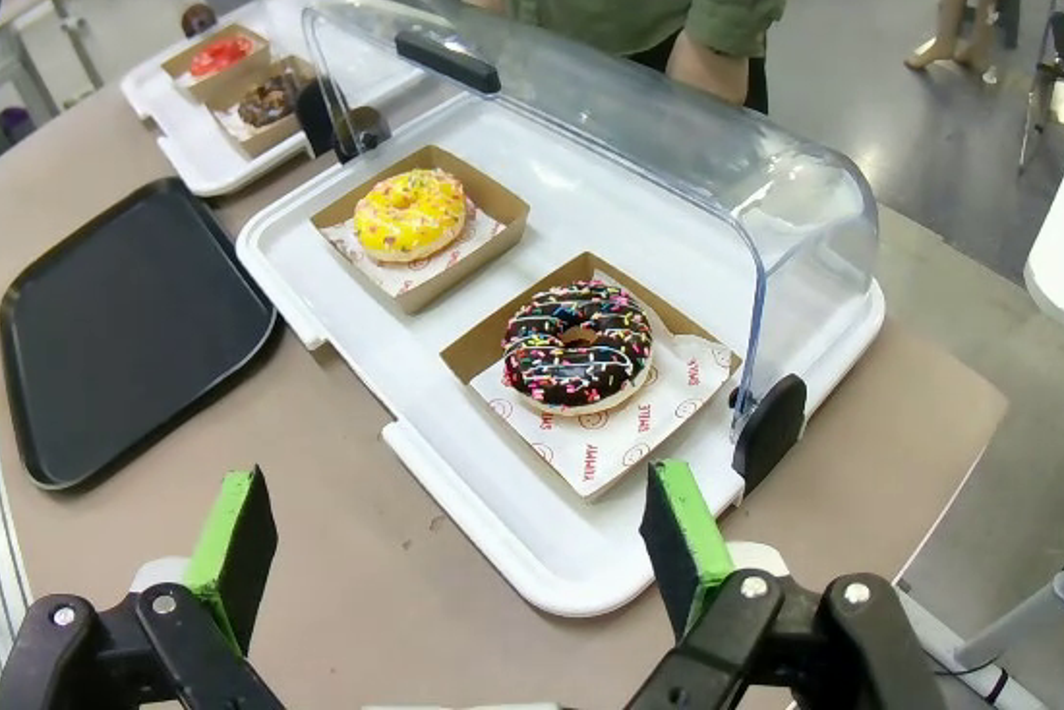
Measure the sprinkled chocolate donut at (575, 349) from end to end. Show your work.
True size ≈ 9.0 cm
Opposite edges: (502, 346), (652, 346)
Size in the image = 652 − 502 = 150 px
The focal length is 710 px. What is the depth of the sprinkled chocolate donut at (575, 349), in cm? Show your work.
Distance from the camera = focal length × true size / size in the image = 710 × 9.0 / 150 = 42.6 cm
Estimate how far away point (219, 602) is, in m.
0.098
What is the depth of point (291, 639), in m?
0.370
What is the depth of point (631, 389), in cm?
39.7
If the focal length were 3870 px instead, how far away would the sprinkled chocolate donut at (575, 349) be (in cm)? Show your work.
Distance from the camera = focal length × true size / size in the image = 3870 × 9.0 / 150 = 232.2 cm
